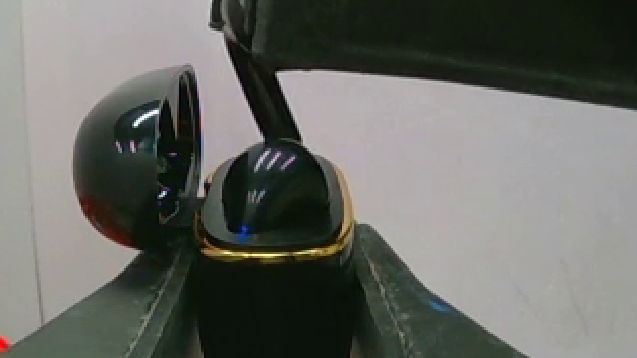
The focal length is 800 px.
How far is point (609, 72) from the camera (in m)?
0.130
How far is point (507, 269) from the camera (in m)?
0.691
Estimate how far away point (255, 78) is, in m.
0.134
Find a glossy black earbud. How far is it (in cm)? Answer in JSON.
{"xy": [141, 137], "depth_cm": 10.3}
